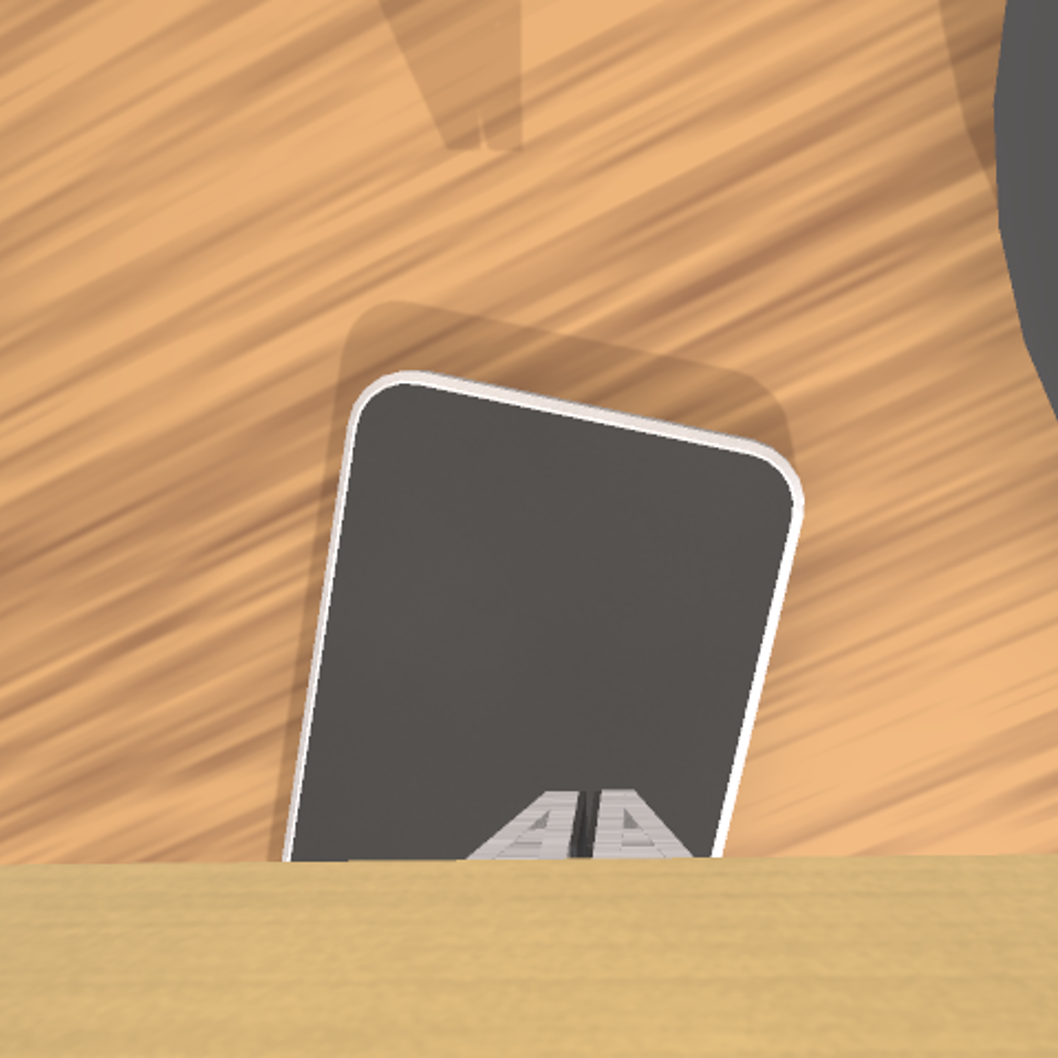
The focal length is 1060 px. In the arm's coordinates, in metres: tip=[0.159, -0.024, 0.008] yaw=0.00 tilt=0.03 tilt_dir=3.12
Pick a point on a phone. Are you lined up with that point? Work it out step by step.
Phone: at (534, 620)
Spot straight below the gripper: (618, 691)
Gap right in the image ≈ -0.014 m
Gap up in the image ≈ 0.012 m
Image right, in the arm's axes = (cos(yaw), sin(yaw)) = (cos(0.00), sin(0.00)) = (1.000, 0.000)
Image up, in the arm's axes = (-sin(yaw), cos(yaw)) = (0.000, 1.000)
Move = gap right × image right + gap up × image up = -0.014 × (1.000, 0.000) + 0.012 × (0.000, 1.000) = (-0.014, 0.012) m
Goal = tip + move = (0.159, -0.024) + (-0.014, 0.012) = (0.145, -0.012) m
Distance to move = √((-0.014)² + 0.012²) = 0.018 m
Lined up (within 0.02 m)? 0.018 < 0.02, so yes
